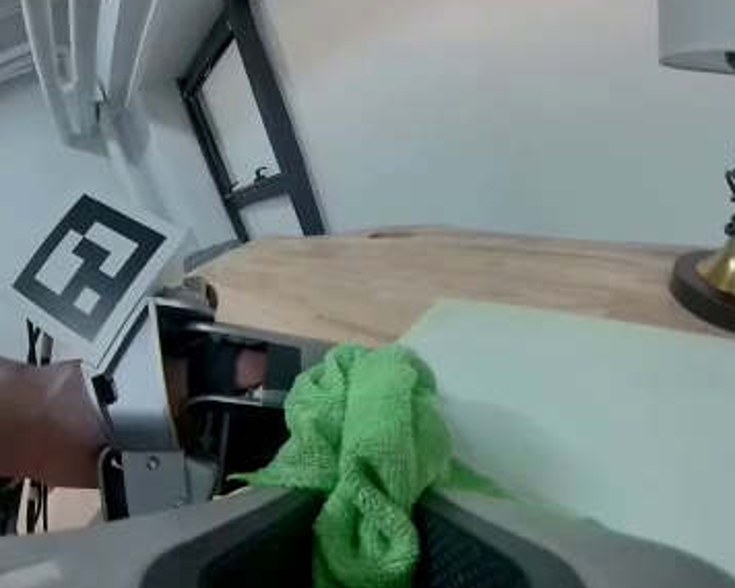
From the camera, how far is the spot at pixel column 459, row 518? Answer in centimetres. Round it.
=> 7 centimetres.
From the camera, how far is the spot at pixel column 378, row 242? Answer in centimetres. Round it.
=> 61 centimetres.
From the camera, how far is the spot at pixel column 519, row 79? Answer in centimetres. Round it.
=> 64 centimetres.
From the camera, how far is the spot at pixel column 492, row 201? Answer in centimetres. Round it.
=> 85 centimetres.
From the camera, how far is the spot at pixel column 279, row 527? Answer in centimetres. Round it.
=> 7 centimetres.
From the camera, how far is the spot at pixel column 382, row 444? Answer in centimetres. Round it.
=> 9 centimetres.
